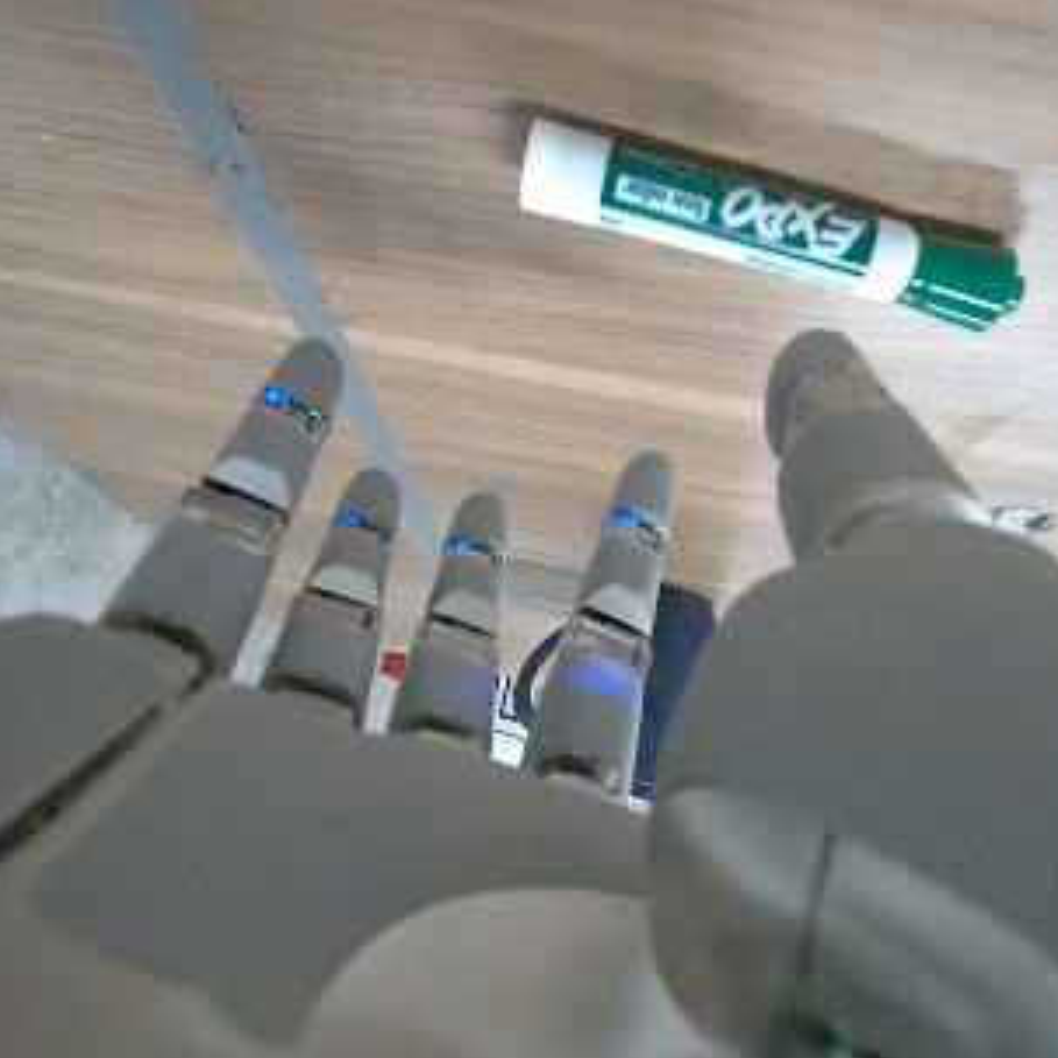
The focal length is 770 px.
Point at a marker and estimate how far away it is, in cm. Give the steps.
Pixel: (644, 193)
Edges: (525, 162), (1021, 296)
Size in the image = √((1021 - 525)² + (296 - 162)²) = 514 px
True size ≈ 11.8 cm
Depth = focal length × true size / size in the image = 770 × 11.8 / 514 = 17.7 cm
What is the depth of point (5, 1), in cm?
17.9
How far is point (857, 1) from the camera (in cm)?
14.3
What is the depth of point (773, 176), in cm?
18.0
